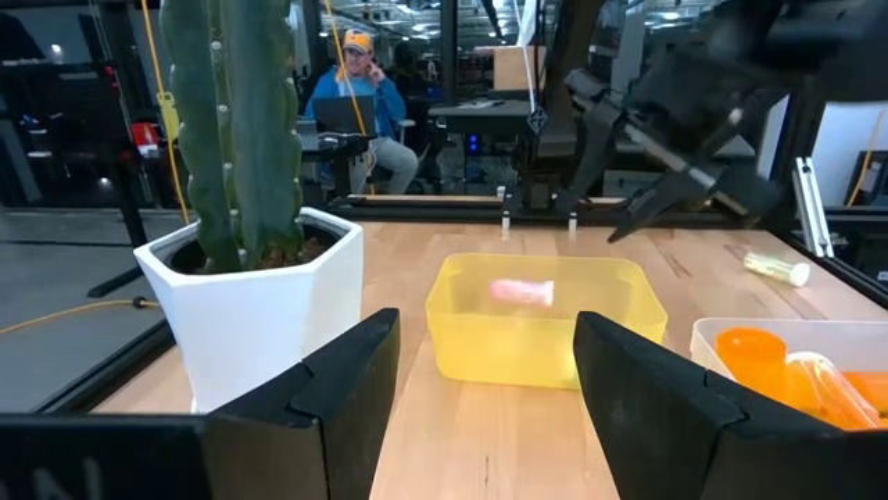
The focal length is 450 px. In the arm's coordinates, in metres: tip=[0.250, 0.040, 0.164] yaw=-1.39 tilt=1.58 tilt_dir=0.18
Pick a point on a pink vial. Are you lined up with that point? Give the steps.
Pink vial: at (521, 290)
Going straight down, the gripper lands: below the picture
Error right in the picture ≈ 0.062 m
Error up in the picture ≈ 0.334 m
Picture right, in the arm's axes = (cos(yaw), sin(yaw)) = (cos(-1.39), sin(-1.39)) = (0.180, -0.984)
Picture up, in the arm's axes = (-sin(yaw), cos(yaw)) = (0.984, 0.180)
Move = error right × picture right + error up × picture up = 0.062 × (0.180, -0.984) + 0.334 × (0.984, 0.180) = (0.340, -0.001) m
Goal = tip + move = (0.250, 0.040) + (0.340, -0.001) = (0.590, 0.039) m
Length of the move = √(0.340² + (-0.001)²) = 0.340 m
Lined up (within 0.02 m)? 0.340 ≥ 0.02, so no
